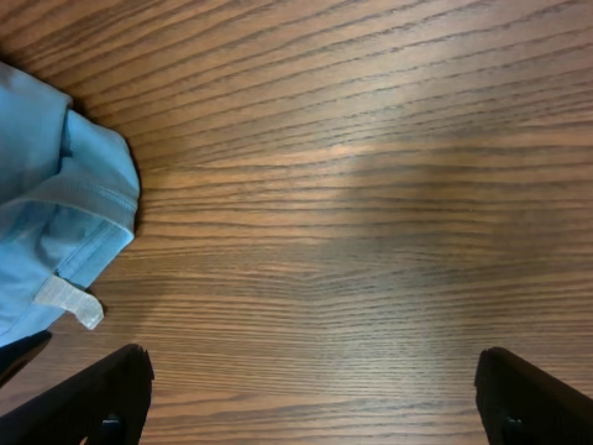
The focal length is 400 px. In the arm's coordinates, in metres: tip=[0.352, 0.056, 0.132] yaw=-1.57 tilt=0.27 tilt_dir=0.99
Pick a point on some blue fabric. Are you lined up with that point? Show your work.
Blue fabric: pixel (29, 177)
Spot straight below the gripper: (369, 215)
Offset right in the picture ≈ -0.205 m
Offset up in the picture ≈ 0.017 m
Picture right, in the arm's axes = (cos(yaw), sin(yaw)) = (cos(-1.57), sin(-1.57)) = (0.001, -1.000)
Picture up, in the arm's axes = (-sin(yaw), cos(yaw)) = (1.000, 0.001)
Move = offset right × picture right + offset up × picture up = -0.205 × (0.001, -1.000) + 0.017 × (1.000, 0.001) = (0.017, 0.205) m
Goal = tip + move = (0.352, 0.056) + (0.017, 0.205) = (0.369, 0.261) m
Length of the move = √(0.017² + 0.205²) = 0.206 m
Lined up (within 0.02 m)? 0.206 ≥ 0.02, so no
